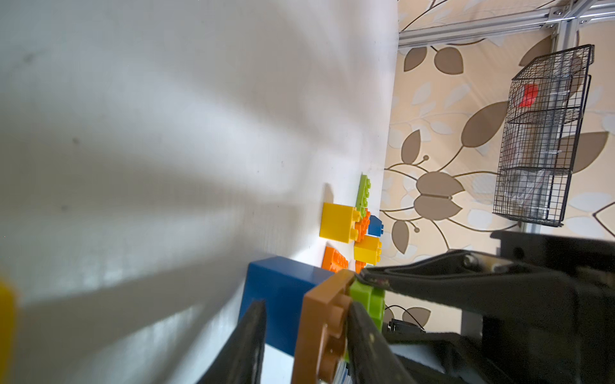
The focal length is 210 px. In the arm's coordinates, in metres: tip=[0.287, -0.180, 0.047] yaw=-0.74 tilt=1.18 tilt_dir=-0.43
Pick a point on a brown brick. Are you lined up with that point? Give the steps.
Brown brick: pixel (321, 332)
Where the gripper would land if lowered straight down: (285, 305)
Error right in the image ≈ -0.021 m, after correcting for the viewing angle (in raw pixels, the point is right of the landing spot)
Error up in the image ≈ 0.013 m, after correcting for the viewing angle (in raw pixels, the point is below the landing spot)
Image right, in the arm's axes = (cos(yaw), sin(yaw)) = (cos(-0.74), sin(-0.74)) = (0.738, -0.674)
Image up, in the arm's axes = (-sin(yaw), cos(yaw)) = (0.674, 0.738)
Move = error right · image right + error up · image up = -0.021 · (0.738, -0.674) + 0.013 · (0.674, 0.738) = (-0.007, 0.024) m
Goal = tip + move = (0.287, -0.180) + (-0.007, 0.024) = (0.280, -0.156) m
Length of the move = √((-0.007)² + 0.024²) = 0.025 m
Lined up (within 0.02 m)? 0.025 ≥ 0.02, so no
